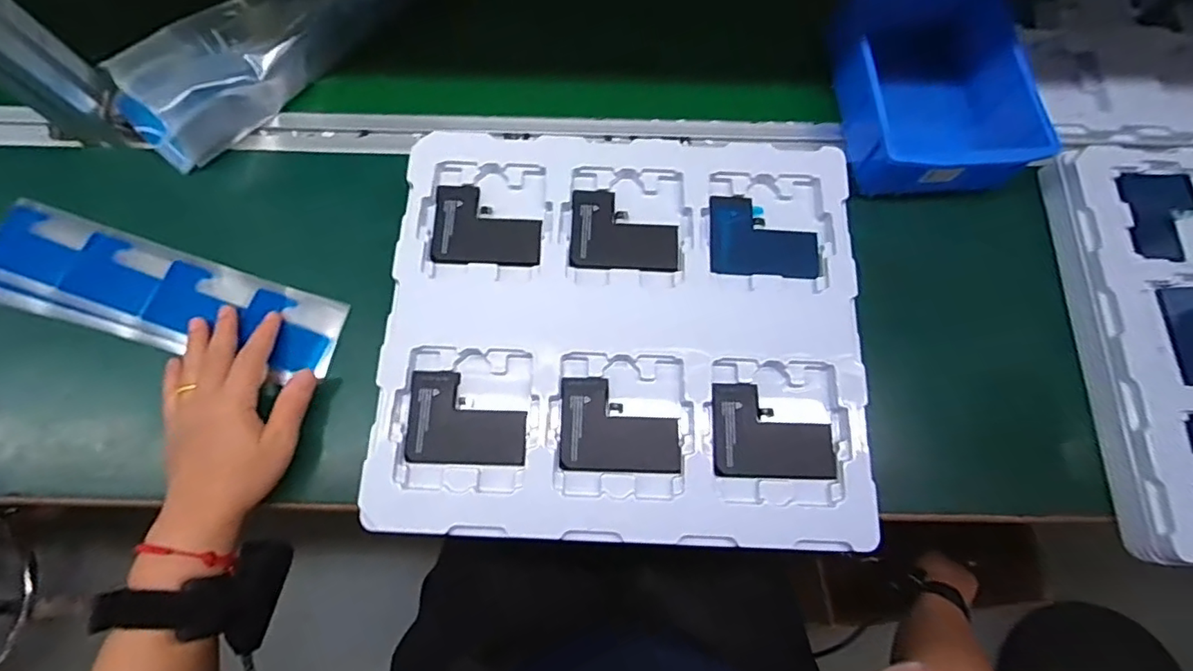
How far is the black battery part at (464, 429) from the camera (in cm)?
35.8
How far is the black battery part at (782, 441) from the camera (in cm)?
35.8
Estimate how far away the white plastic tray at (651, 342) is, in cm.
37.3
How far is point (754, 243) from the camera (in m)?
0.397
